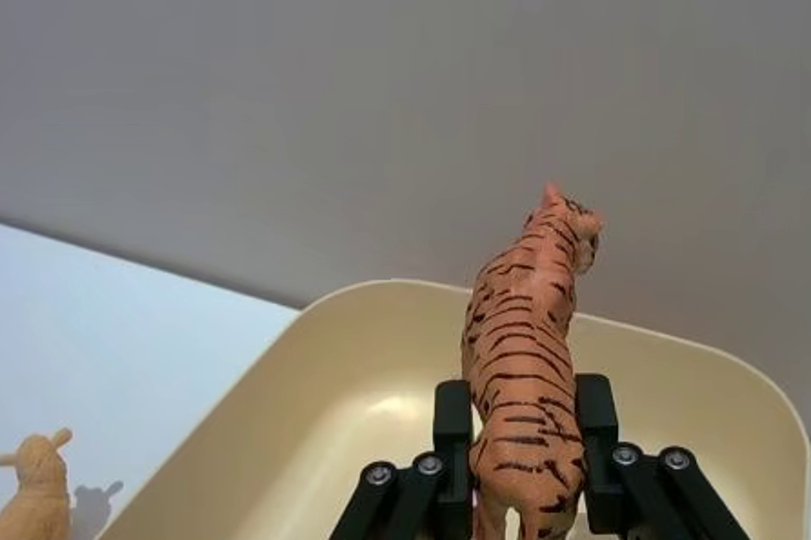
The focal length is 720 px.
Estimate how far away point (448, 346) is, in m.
0.392
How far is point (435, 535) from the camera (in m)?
0.146
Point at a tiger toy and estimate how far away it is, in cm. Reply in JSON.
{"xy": [517, 360], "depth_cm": 16.3}
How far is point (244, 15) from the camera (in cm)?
35.4
